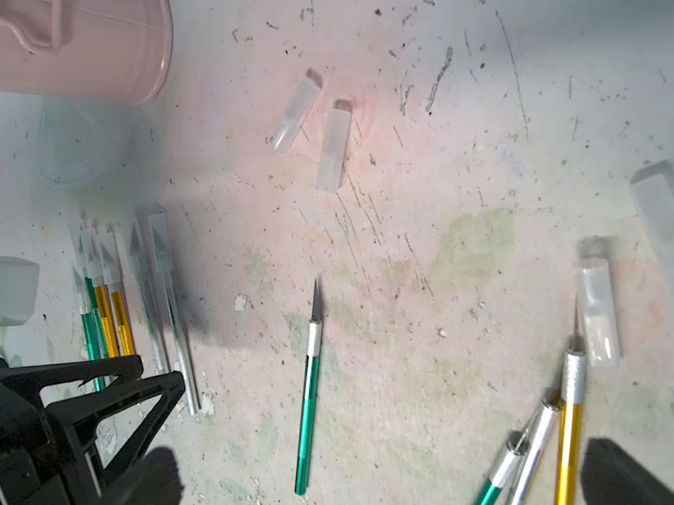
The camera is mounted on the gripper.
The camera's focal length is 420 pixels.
Of the two ends of the x-interval covering the bare blades located at (576, 331) and the lone green knife located at (308, 403), which, right or left, is set by the lone green knife located at (308, 403)? Left
Which way, right or left, would the bare blades located at (576, 331) travel in the picture if someone kicked it straight away from the lone green knife located at (308, 403)? Right
